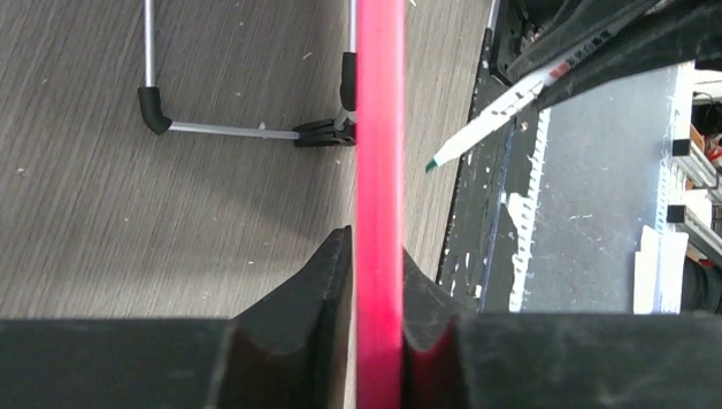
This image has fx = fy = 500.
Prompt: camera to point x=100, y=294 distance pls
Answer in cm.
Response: Around 25.7 centimeters

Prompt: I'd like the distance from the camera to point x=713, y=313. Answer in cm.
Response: Around 99.2 centimeters

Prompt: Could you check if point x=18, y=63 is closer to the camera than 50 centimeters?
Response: Yep

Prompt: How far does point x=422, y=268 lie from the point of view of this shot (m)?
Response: Around 0.414 meters

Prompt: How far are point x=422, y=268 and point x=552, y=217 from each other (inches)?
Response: Around 8.4 inches

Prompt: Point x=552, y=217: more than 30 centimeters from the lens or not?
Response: Yep

